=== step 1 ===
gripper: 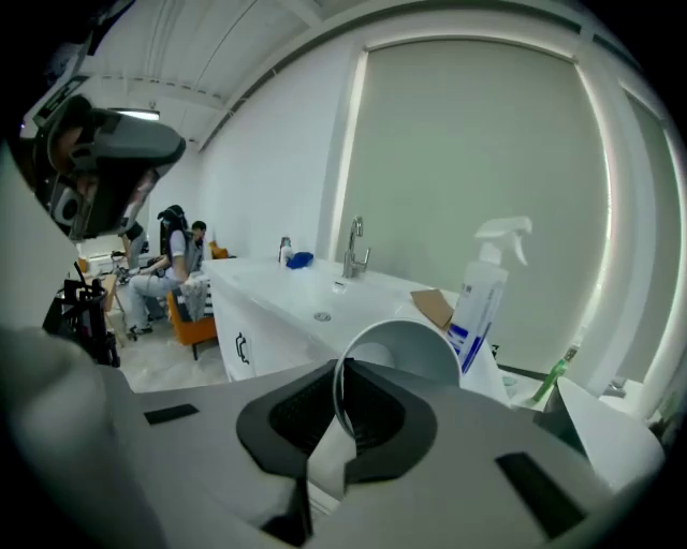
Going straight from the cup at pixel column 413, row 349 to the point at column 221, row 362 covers 137.9 cm.
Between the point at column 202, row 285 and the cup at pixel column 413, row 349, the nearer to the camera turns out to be the cup at pixel column 413, row 349.
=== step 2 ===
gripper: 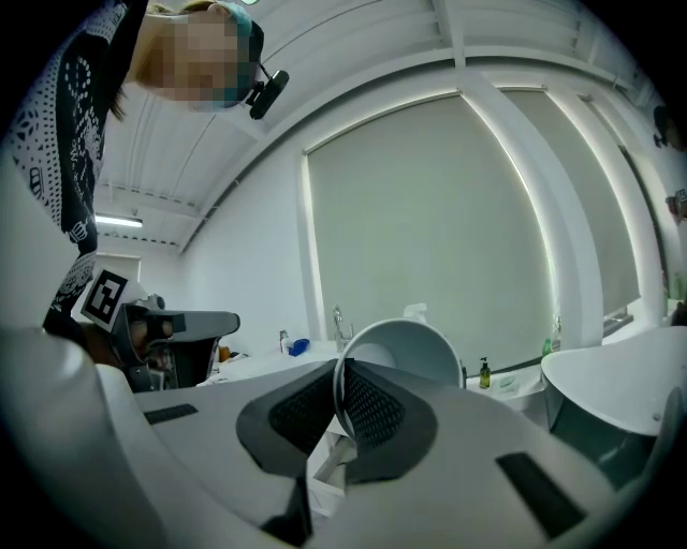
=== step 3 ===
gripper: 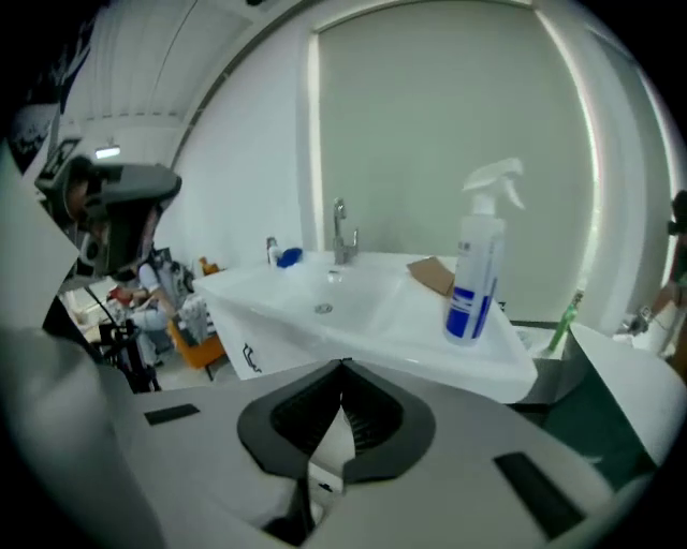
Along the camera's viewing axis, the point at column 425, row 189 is 64.4 cm out.
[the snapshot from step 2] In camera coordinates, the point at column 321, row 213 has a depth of 125.1 cm.
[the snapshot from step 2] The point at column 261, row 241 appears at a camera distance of 132.4 cm.
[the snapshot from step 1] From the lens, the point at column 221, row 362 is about 93.8 cm away.
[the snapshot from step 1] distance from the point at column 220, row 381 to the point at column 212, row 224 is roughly 212.5 cm
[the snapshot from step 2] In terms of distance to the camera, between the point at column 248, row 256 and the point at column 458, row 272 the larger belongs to the point at column 248, row 256.
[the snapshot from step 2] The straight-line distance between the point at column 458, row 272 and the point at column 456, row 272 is 1.2 cm.
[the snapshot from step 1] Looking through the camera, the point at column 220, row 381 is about 80.1 cm away.
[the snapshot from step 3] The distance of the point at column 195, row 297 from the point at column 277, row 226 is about 81.3 cm.
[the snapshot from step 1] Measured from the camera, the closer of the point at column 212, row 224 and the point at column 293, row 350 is the point at column 293, row 350.
